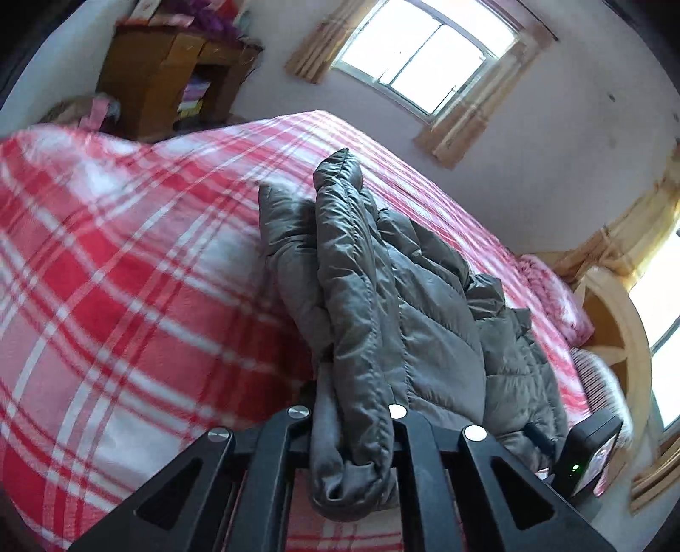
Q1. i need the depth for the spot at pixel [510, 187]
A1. It's about 187.2 cm away.

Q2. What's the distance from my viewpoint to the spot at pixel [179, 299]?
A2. It's roughly 15.6 cm from the lens.

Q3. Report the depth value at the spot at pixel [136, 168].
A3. I'd say 19.7 cm.

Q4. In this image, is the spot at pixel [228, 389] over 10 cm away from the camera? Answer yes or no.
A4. Yes.

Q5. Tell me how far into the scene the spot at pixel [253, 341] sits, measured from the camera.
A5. I'd say 17.2 cm.

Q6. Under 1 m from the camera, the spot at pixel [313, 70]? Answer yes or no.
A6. No.

